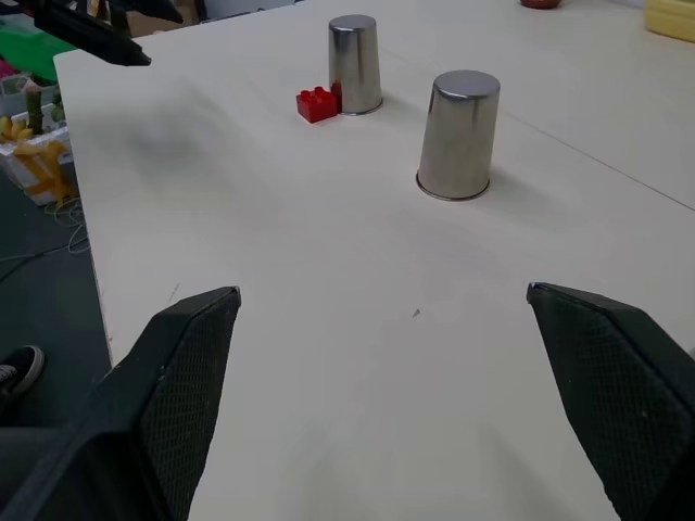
Seen from the camera, point column 349, row 201 lies at a depth of 32.1 centimeters.
Seen from the camera, point column 652, row 176 lies at a depth of 32.2 centimeters.
Seen from the camera, point column 457, row 130 lies at a depth of 28.2 centimeters.
Seen from the camera, point column 158, row 187 lies at a depth of 35.6 centimeters.
Seen from the camera, point column 220, row 86 lies at a depth of 49.5 centimeters.
Seen from the camera, point column 547, row 190 lies at a depth of 31.6 centimeters.
From the look of it, point column 129, row 131 is 42.9 centimeters from the camera.
